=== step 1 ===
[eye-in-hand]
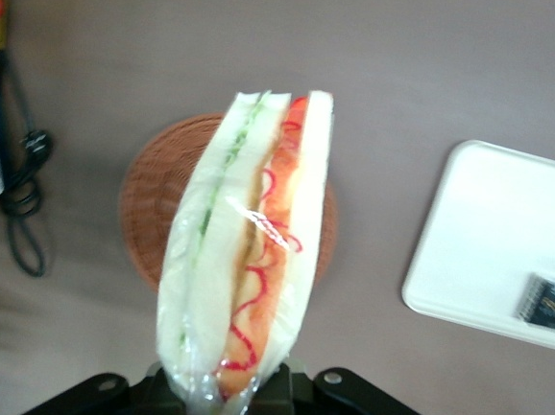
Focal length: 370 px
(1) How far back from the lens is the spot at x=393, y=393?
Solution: 60.7 centimeters
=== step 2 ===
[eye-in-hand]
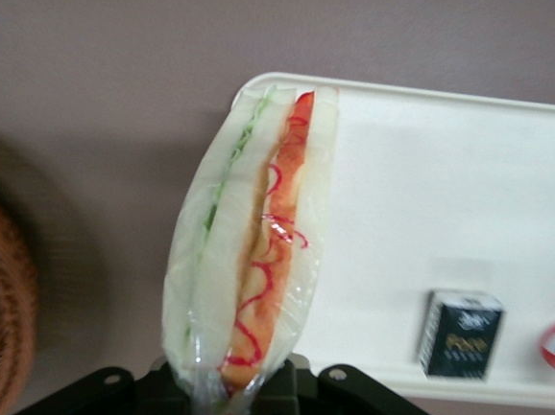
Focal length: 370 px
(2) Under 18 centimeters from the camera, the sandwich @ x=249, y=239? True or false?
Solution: True
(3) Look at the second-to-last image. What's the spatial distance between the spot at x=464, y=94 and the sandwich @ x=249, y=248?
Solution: 48.6 centimeters
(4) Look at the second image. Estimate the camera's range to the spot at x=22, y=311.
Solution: 27.0 centimeters
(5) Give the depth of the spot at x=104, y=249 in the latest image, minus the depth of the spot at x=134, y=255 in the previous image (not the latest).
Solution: -20.5 centimeters
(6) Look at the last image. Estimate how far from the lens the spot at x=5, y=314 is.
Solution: 26.8 centimeters
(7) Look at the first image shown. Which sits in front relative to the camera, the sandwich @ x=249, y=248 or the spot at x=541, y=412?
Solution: The sandwich @ x=249, y=248
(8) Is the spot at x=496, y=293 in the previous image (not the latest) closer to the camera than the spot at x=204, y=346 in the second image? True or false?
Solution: False
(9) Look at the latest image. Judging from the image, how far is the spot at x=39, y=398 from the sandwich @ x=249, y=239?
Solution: 35.7 centimeters
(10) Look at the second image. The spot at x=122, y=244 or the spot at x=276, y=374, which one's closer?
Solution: The spot at x=276, y=374
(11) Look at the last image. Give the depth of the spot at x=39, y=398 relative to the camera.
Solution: 35.4 centimeters
